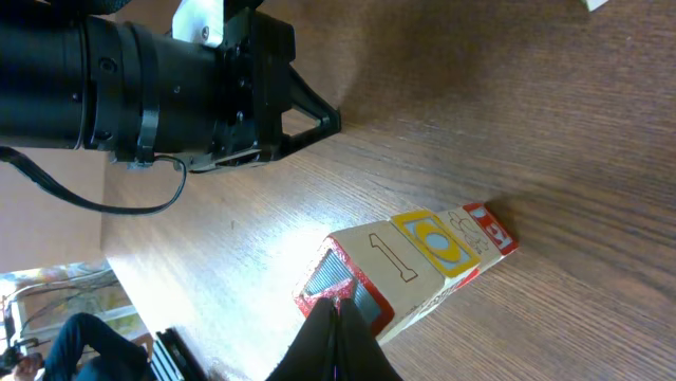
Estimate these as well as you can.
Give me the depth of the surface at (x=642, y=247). about 14.5cm
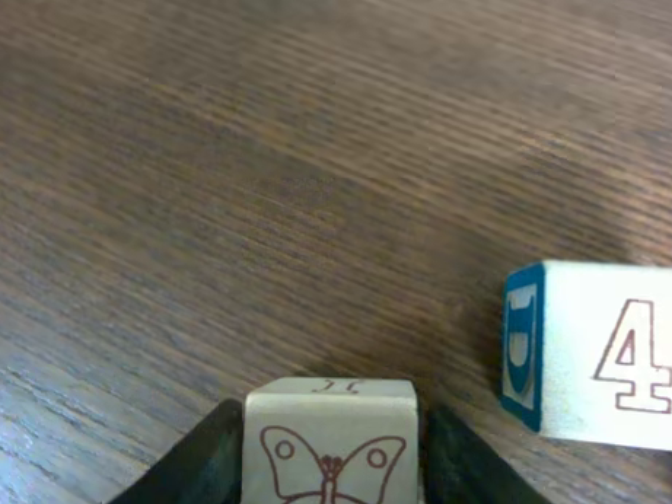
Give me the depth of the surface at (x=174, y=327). about 12.1cm
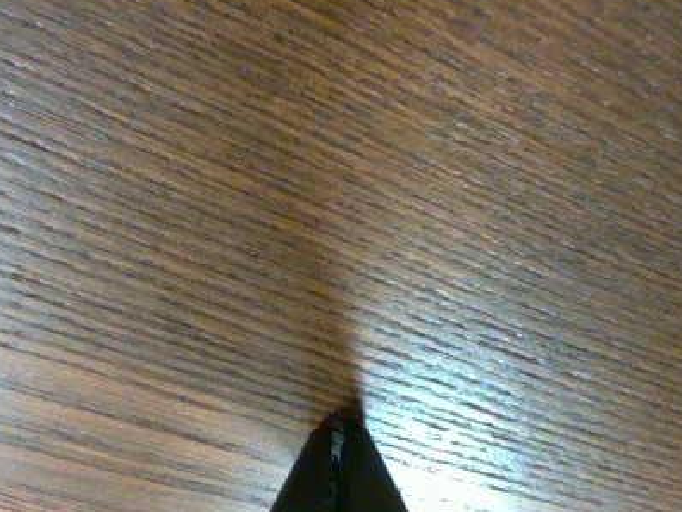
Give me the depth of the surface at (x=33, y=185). about 7.5cm
